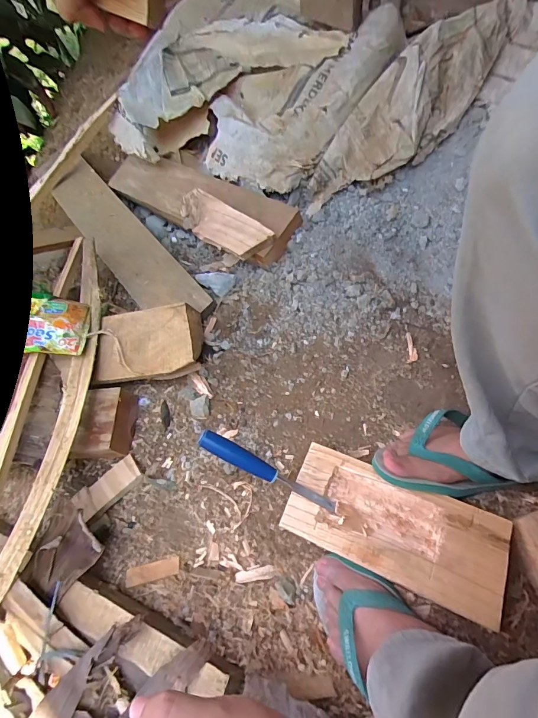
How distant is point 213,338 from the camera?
2.353 ft

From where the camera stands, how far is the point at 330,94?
0.755 metres

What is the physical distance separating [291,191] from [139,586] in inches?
29.34

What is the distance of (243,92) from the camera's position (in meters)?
0.825

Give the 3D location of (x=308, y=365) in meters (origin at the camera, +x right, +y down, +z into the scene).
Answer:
(0.067, 0.011, 0.666)

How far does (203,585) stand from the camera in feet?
1.758

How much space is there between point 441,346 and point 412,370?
0.231ft

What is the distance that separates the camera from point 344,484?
1.736 ft

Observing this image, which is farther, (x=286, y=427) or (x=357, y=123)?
(x=357, y=123)

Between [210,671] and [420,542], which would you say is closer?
[210,671]

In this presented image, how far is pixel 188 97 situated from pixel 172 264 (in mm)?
377

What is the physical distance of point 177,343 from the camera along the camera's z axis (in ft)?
2.132

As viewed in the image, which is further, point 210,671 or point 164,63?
point 164,63

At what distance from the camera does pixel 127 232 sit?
2.756 ft

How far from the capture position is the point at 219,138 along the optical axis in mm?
843

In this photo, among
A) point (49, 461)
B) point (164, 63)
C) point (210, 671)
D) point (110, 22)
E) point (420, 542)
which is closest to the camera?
point (110, 22)

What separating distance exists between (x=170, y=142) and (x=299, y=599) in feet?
3.060

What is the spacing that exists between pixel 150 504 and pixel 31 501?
169 mm

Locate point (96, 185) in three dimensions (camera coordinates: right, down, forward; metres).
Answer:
(-0.403, -0.404, 0.906)

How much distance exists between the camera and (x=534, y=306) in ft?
0.856

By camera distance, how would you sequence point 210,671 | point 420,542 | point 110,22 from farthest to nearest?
1. point 420,542
2. point 210,671
3. point 110,22

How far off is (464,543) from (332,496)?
0.163 m

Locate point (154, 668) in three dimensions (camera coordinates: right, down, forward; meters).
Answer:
(-0.132, 0.356, 0.448)
